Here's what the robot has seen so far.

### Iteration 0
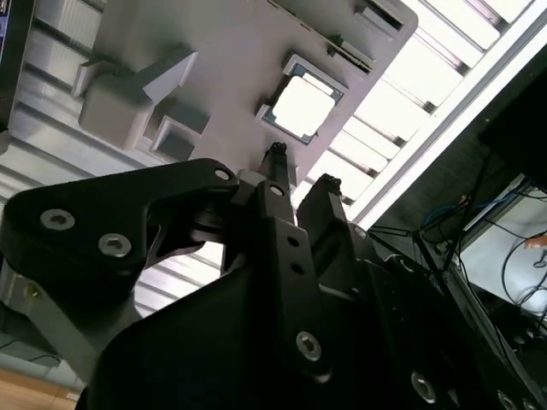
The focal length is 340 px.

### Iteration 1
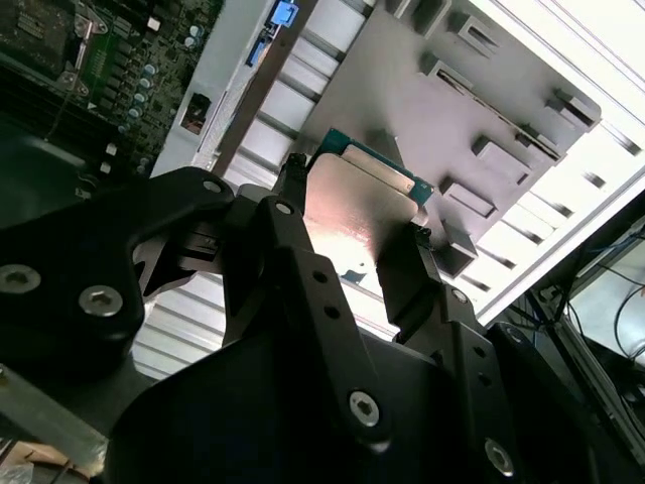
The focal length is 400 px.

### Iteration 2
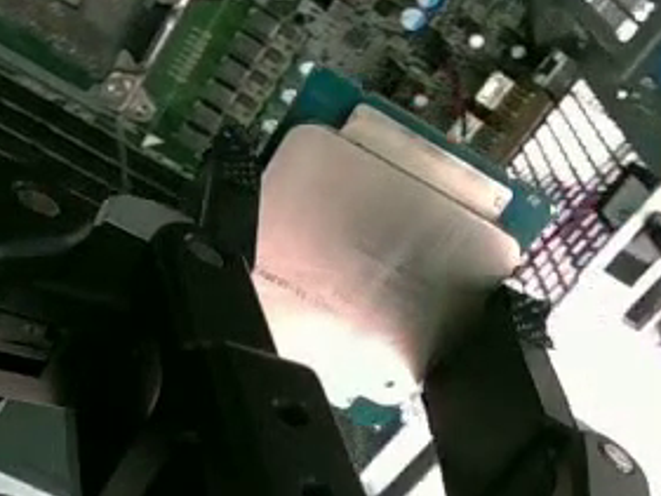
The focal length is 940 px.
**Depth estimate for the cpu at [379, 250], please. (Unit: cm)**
14.8

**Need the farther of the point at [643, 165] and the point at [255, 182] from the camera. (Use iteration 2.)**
point at [643, 165]

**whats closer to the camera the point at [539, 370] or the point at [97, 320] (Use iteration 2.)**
point at [97, 320]

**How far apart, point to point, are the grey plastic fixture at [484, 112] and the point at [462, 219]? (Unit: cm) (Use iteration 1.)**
10.8

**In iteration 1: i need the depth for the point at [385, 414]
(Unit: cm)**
6.3

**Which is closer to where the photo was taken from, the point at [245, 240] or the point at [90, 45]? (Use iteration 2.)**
point at [245, 240]

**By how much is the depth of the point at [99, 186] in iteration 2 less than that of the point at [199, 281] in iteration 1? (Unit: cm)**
10.1

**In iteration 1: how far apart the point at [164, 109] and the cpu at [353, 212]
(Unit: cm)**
26.3

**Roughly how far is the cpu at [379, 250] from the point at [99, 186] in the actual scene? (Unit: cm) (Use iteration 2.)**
24.6

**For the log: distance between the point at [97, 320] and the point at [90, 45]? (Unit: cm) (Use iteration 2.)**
26.3

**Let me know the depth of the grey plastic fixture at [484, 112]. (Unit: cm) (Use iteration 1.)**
34.9

